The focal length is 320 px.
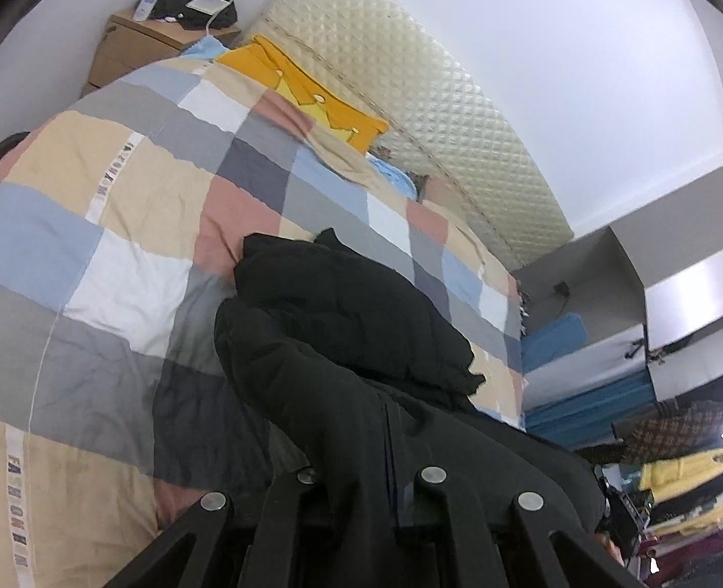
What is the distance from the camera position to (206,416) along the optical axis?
360 millimetres

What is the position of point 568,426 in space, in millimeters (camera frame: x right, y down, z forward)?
(1624, 990, 1920)

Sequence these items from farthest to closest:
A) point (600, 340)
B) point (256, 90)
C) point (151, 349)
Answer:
point (600, 340) → point (256, 90) → point (151, 349)

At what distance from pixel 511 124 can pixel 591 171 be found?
52.1 centimetres

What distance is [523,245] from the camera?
4.918 ft

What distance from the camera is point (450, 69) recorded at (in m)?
0.940

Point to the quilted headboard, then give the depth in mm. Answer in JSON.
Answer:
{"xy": [428, 95], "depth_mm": 1027}

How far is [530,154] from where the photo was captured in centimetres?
121.0

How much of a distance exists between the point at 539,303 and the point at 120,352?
2138mm

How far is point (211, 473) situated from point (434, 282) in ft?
2.848

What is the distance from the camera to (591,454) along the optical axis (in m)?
1.136

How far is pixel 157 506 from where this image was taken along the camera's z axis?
0.828 feet

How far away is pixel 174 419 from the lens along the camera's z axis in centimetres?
32.6

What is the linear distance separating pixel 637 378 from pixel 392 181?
2.235 m

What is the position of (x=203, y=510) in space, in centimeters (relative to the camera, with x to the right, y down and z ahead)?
(-4.0, 5.2, 5.7)

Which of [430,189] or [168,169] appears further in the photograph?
[430,189]

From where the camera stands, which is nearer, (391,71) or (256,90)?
(256,90)

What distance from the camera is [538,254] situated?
153.4 cm

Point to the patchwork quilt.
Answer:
(95, 259)
